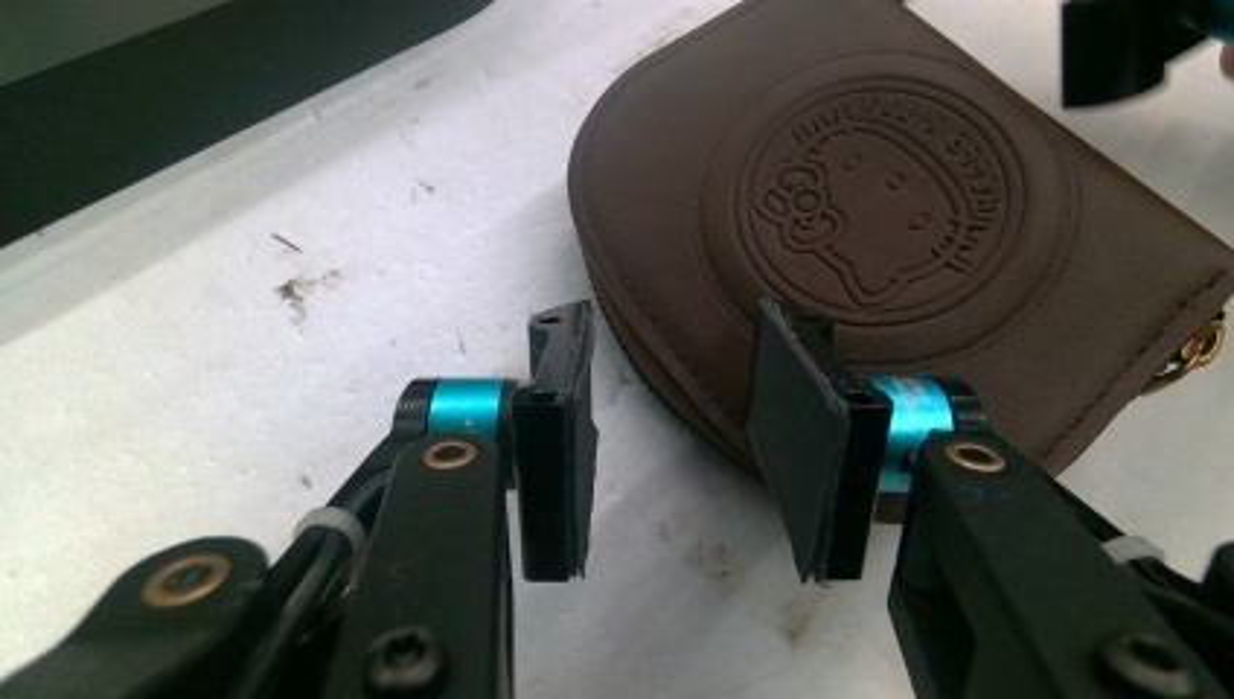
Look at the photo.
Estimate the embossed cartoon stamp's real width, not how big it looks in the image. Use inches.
1.7
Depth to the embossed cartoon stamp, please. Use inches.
4.3
